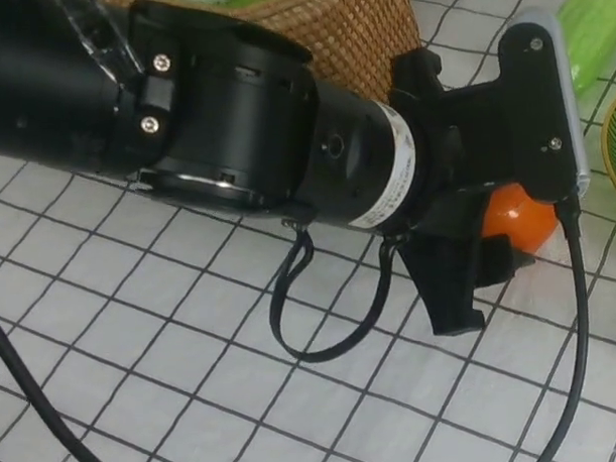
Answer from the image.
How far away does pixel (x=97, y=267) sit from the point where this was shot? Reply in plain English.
It's 25.3 inches away.
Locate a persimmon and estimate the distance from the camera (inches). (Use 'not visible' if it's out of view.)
(x=521, y=217), 19.5 inches
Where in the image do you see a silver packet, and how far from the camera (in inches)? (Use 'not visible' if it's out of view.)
not visible
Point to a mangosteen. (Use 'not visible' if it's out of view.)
not visible
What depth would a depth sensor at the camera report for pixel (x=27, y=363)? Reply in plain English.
Maybe 24.0 inches.
